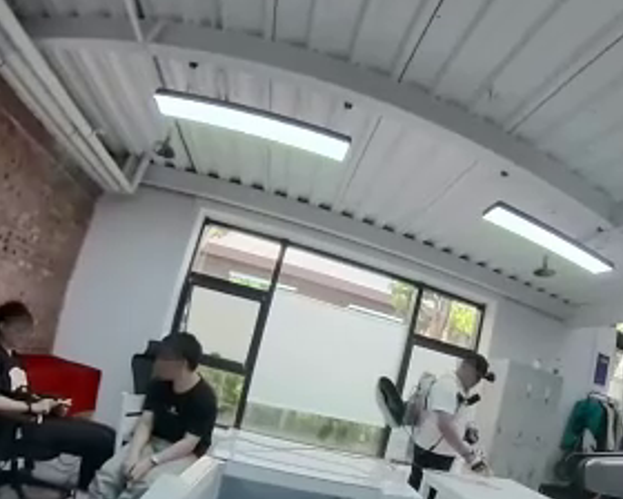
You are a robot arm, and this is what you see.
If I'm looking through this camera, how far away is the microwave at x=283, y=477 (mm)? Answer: 556 millimeters.
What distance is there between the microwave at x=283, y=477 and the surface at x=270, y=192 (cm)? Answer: 337.7 centimeters.
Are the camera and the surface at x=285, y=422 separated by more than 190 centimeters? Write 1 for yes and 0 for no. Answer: 1
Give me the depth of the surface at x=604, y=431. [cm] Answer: 295.5 centimeters.
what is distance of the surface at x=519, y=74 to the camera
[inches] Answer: 62.8 inches.
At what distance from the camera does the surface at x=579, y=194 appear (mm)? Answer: 1934 millimeters.
